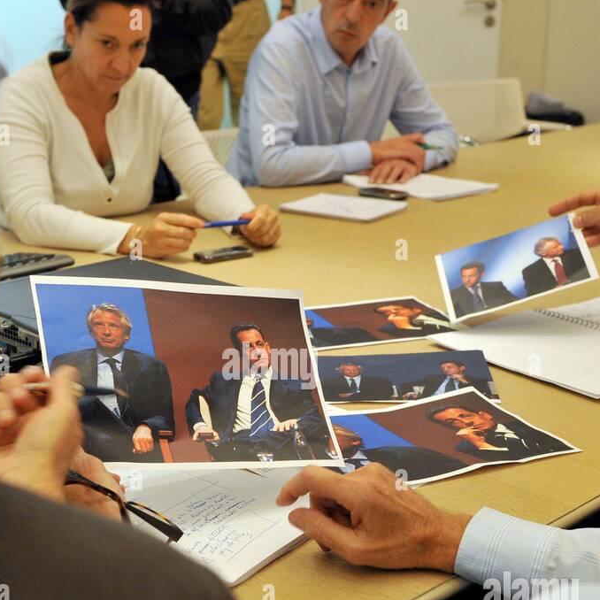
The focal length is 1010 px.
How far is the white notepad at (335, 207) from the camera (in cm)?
252.7
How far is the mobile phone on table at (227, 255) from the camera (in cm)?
210.4
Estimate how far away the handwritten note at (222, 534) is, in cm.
110.4
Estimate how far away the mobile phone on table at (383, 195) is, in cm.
265.4
